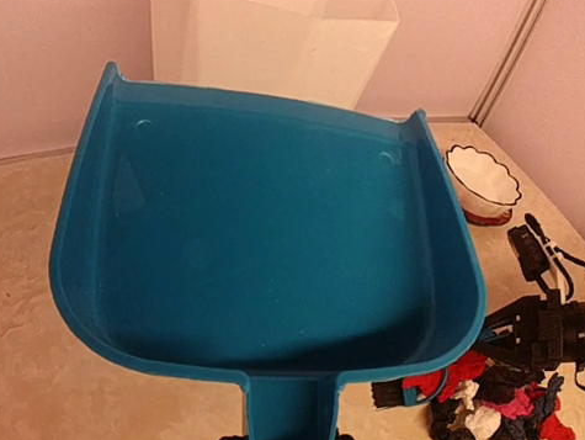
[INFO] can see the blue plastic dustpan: Yes.
